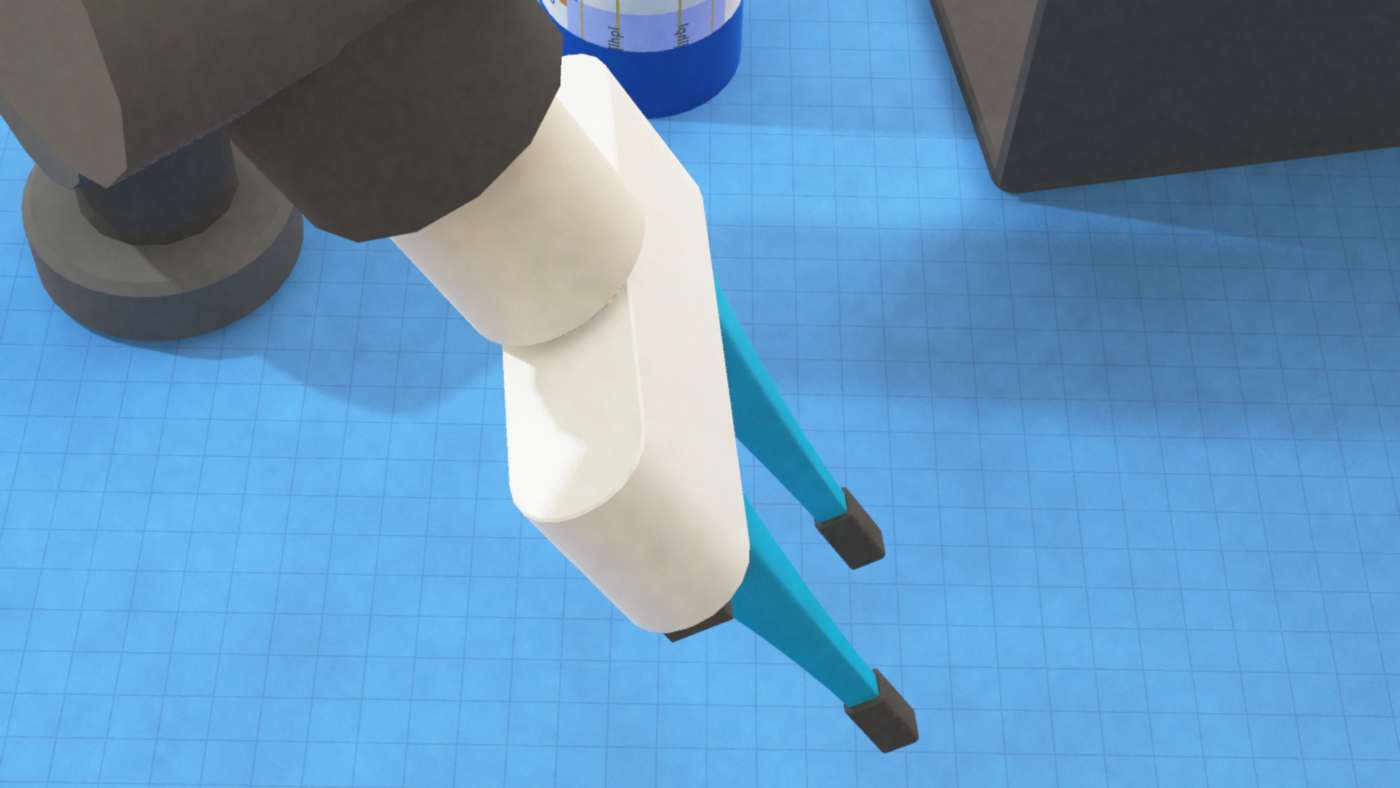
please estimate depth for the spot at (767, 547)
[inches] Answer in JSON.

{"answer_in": 21.0}

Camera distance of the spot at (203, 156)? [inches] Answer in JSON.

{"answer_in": 35.4}

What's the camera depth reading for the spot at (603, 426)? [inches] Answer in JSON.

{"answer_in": 18.7}

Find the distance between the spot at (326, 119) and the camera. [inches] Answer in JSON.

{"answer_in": 16.9}

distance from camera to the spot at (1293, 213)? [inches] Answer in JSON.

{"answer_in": 39.0}

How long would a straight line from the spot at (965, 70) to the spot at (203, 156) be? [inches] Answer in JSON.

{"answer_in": 13.0}

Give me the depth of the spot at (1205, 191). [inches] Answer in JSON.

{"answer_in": 39.2}

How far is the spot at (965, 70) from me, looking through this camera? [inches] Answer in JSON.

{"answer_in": 40.2}

